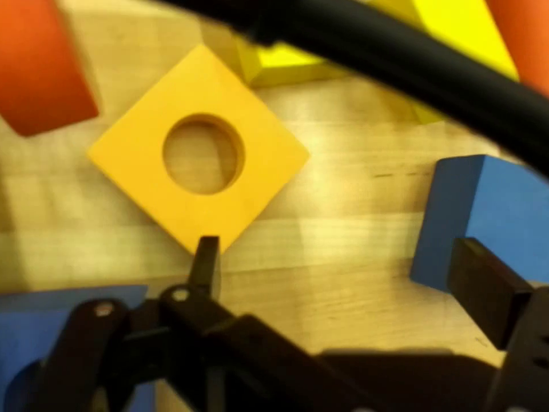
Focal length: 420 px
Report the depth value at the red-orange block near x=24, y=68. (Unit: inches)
I'd estimate 6.4 inches.
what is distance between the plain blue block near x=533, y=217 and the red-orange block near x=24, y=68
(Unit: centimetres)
approx 25.5 centimetres
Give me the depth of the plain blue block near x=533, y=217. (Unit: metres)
Somewhere near 0.231 metres.
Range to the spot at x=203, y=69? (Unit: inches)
The depth is 7.7 inches.
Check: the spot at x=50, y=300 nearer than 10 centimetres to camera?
No
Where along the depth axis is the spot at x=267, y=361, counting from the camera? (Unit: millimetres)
Its depth is about 82 millimetres.
